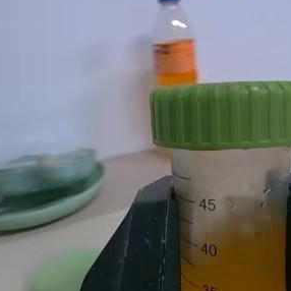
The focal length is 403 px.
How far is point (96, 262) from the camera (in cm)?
6.7
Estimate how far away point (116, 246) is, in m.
0.069
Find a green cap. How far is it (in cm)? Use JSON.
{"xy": [230, 115], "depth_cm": 7.3}
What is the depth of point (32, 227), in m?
0.459
